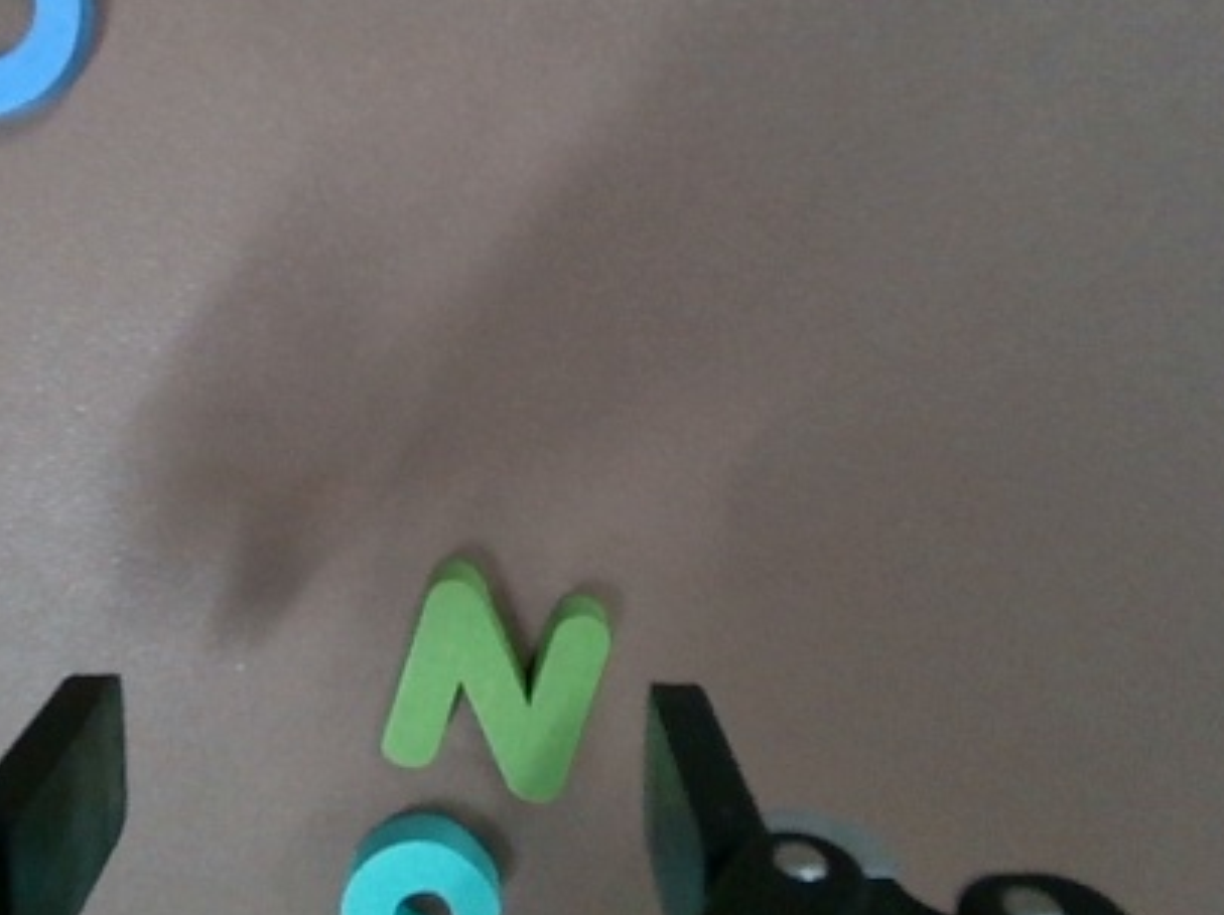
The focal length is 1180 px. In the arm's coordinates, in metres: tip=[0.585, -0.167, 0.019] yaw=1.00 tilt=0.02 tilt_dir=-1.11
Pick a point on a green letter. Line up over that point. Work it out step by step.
Green letter: at (463, 653)
Where the gripper would land: (391, 704)
Error right in the picture ≈ 0.011 m
Error up in the picture ≈ 0.008 m
Picture right, in the arm's axes = (cos(yaw), sin(yaw)) = (cos(1.00), sin(1.00)) = (0.540, 0.841)
Picture up, in the arm's axes = (-sin(yaw), cos(yaw)) = (-0.841, 0.540)
Move = error right * picture right + error up * picture up = 0.011 * (0.540, 0.841) + 0.008 * (-0.841, 0.540) = (-0.001, 0.014) m
Target = tip + move = (0.585, -0.167) + (-0.001, 0.014) = (0.584, -0.153) m
Distance to move = sqrt((-0.001)^2 + 0.014^2) = 0.014 m
Lined up to begin with (within 0.02 m)? 0.014 < 0.02, so yes
